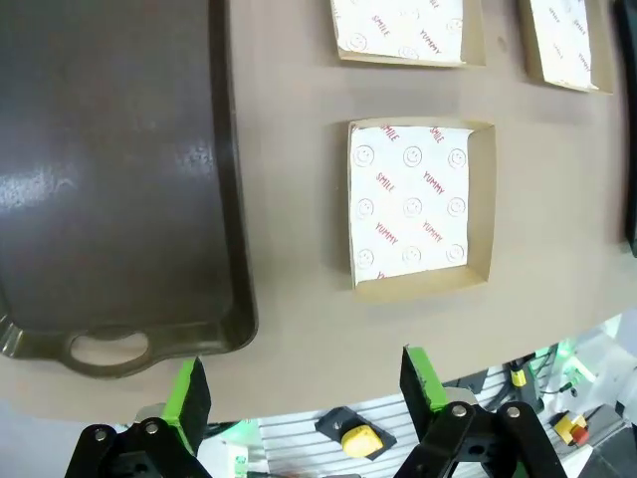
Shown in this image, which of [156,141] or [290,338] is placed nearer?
[156,141]

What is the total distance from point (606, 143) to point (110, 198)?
0.54 metres

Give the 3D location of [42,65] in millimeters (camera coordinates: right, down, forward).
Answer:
(-223, -150, 211)

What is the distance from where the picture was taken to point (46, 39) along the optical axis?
205 mm

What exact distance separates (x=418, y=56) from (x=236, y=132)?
16.4 cm

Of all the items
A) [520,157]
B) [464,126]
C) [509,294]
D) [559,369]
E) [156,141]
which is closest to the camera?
[156,141]

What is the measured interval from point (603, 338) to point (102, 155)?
2.926ft

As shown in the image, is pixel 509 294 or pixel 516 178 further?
pixel 509 294

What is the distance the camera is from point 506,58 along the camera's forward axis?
286mm

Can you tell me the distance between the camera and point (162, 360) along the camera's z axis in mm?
301

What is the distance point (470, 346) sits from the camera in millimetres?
362

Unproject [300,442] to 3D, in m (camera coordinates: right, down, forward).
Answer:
(-0.019, 0.316, 0.523)

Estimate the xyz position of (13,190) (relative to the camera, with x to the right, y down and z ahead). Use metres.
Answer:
(-0.258, -0.048, 0.233)

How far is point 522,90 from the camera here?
0.974 feet

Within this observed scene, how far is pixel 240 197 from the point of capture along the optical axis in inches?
10.08

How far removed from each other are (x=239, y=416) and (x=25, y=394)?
0.25 metres

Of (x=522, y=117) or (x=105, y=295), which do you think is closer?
(x=105, y=295)

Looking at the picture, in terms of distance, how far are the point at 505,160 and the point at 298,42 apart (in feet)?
0.73

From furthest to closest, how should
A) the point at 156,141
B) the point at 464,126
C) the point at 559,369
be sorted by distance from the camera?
the point at 559,369, the point at 464,126, the point at 156,141

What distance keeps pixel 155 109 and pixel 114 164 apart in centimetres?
5.4

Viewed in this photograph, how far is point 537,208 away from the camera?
33.5 cm

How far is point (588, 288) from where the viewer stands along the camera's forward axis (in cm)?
38.6

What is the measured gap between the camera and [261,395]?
0.33 m
